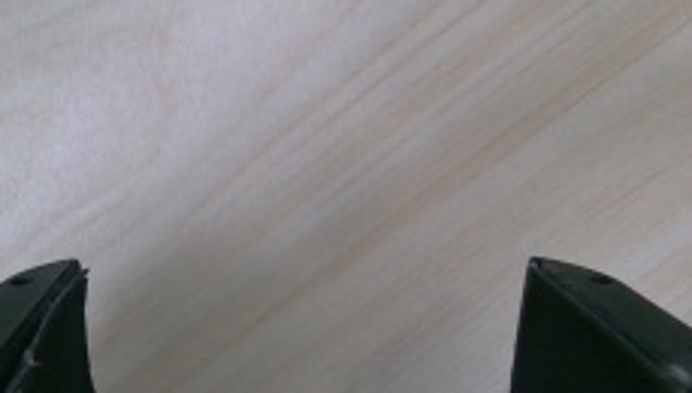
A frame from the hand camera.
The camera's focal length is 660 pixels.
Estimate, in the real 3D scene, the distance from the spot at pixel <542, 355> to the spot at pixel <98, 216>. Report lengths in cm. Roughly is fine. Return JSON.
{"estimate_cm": 9}
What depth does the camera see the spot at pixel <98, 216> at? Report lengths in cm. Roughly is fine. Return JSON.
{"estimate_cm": 13}
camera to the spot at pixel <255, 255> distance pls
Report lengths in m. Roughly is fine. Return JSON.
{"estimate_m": 0.14}
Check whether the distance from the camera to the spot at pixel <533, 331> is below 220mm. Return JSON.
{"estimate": true}
